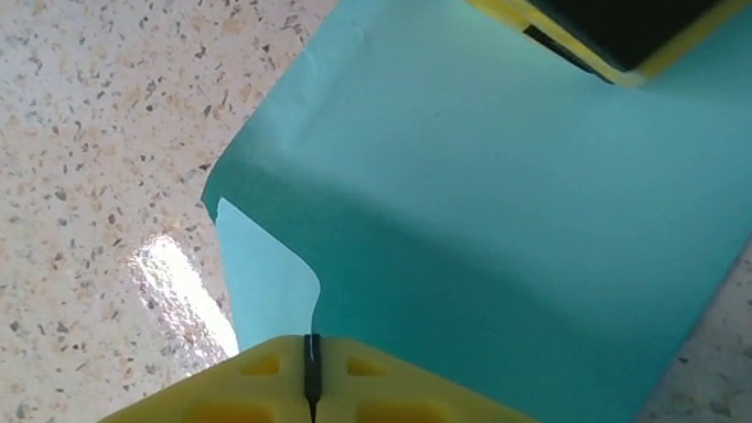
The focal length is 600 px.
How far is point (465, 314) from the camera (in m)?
0.125
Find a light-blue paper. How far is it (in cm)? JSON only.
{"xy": [522, 225], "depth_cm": 12.4}
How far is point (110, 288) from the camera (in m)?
0.161
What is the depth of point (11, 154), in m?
0.186
